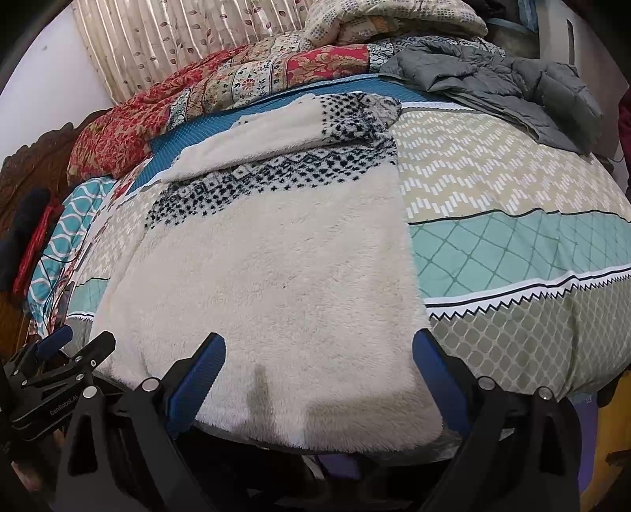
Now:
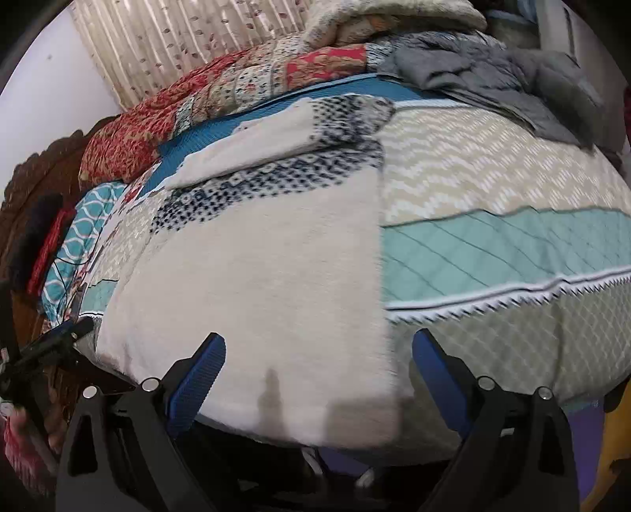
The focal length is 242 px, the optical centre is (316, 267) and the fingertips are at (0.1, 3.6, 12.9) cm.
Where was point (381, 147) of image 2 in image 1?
[395, 145]
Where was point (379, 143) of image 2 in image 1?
[394, 141]
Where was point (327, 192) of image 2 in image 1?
[344, 187]
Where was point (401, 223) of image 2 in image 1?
[422, 220]
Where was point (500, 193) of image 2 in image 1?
[512, 195]
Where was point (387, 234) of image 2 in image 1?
[411, 231]
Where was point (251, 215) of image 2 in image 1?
[261, 209]
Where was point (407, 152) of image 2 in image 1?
[419, 151]
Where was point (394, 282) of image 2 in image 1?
[422, 279]
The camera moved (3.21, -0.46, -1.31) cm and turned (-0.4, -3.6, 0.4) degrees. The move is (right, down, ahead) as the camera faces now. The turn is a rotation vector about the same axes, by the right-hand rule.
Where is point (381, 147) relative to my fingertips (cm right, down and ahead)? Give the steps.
Match in image 1: (395, 145)
Lens distortion: too large to triangulate
Depth by eye: about 25.9 cm
Right of the camera: about 7.8 cm
Down from the camera: about -14.5 cm
Offset = (right, down, depth) - fingertips = (7.8, -14.5, 25.9) - (0.1, 3.6, 12.9) = (7.7, -18.1, 13.0) cm
Would the fingertips close on that exact spot? no
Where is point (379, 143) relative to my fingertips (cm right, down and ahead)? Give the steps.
Match in image 1: (394, 141)
Lens distortion: too large to triangulate
Depth by eye: about 26.4 cm
Right of the camera: about 7.8 cm
Down from the camera: about -15.3 cm
Offset = (right, down, depth) - fingertips = (7.8, -15.3, 26.4) - (0.1, 3.6, 12.9) = (7.7, -18.9, 13.5) cm
Would the fingertips close on that exact spot? no
